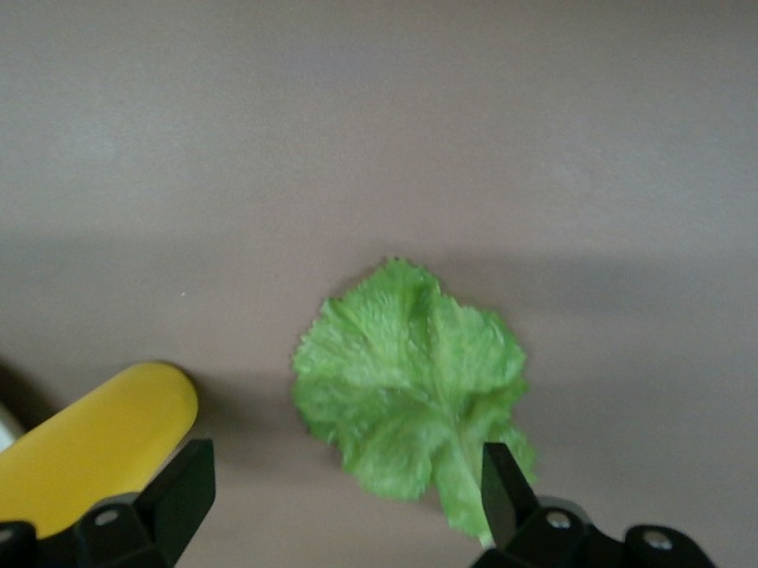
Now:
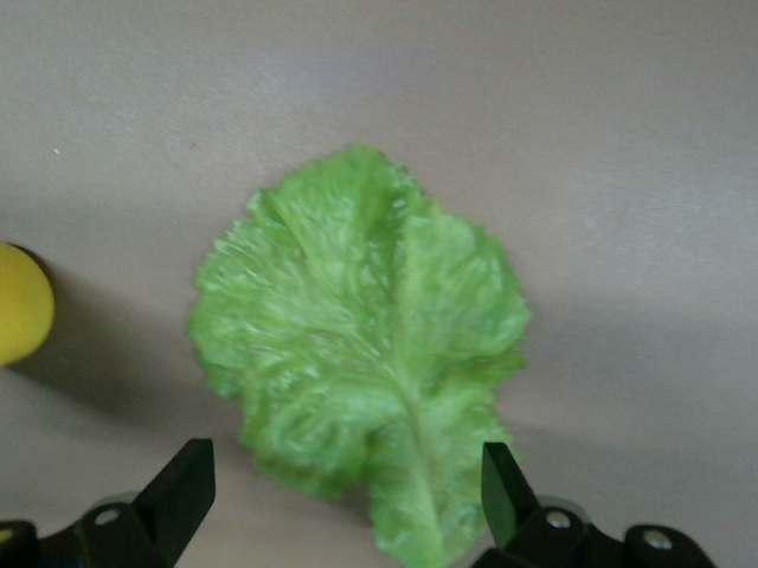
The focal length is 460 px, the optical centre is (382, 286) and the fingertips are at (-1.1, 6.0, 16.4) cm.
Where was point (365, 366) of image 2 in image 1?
[420, 406]
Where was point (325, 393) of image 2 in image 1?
[396, 429]
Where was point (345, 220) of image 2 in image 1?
[394, 316]
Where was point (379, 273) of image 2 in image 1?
[419, 343]
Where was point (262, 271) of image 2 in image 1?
[338, 354]
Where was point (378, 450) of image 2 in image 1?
[439, 461]
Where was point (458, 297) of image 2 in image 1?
[477, 356]
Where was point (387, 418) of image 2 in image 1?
[442, 439]
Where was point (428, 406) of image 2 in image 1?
[466, 426]
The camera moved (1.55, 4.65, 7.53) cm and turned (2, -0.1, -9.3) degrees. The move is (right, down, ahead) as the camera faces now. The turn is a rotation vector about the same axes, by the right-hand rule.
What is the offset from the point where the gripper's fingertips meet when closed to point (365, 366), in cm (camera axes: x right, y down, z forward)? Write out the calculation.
Same point in image 1: (420, 406)
Lens distortion: small
Without the rotation = (420, 406) rotated by (-2, 0.1, 9.3) degrees = (400, 428)
Disparity in y = 428 - 366 = 62 px
Pixels from centre = 428 - 286 = 142 px
Depth = (focal length · move down - pixels from centre · move ahead) / disparity = (460 · 4.65 - 142 · 7.53) / 62 = (2139 - 1069.26) / 62 = 1069.74 / 62 = 17.3 cm
Right of the camera = (x - centre x) · depth / focal length = (365 - 382) · 17.3 / 460 = -0.6 cm
Down from the camera = (y - centre y) · depth / focal length = (366 - 286) · 17.3 / 460 = 3.0 cm
From the fingertips = (right, down, depth) - fingertips = (-0.6, 3.0, 17.3) - (-1.1, 6.0, 16.4) = (0.5, -3.0, 0.9) cm
If I closed now, would that point be between the fingertips? no
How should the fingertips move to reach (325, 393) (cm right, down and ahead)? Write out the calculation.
Same point in image 1: (396, 429)
Lens distortion: small
Without the rotation = (396, 429) rotated by (-2, 0.1, 9.3) degrees = (372, 447)
Disparity in y = 447 - 393 = 54 px
Pixels from centre = 447 - 286 = 161 px
Depth = (focal length · move down - pixels from centre · move ahead) / disparity = (460 · 4.65 - 161 · 7.53) / 54 = (2139 - 1212.33) / 54 = 926.67 / 54 = 17.2 cm
Right of the camera = (x - centre x) · depth / focal length = (325 - 382) · 17.2 / 460 = -2.1 cm
Down from the camera = (y - centre y) · depth / focal length = (393 - 286) · 17.2 / 460 = 4.0 cm
From the fingertips = (right, down, depth) - fingertips = (-2.1, 4.0, 17.2) - (-1.1, 6.0, 16.4) = (-1.0, -2.0, 0.8) cm
If I closed now, would that point be between the fingertips? no
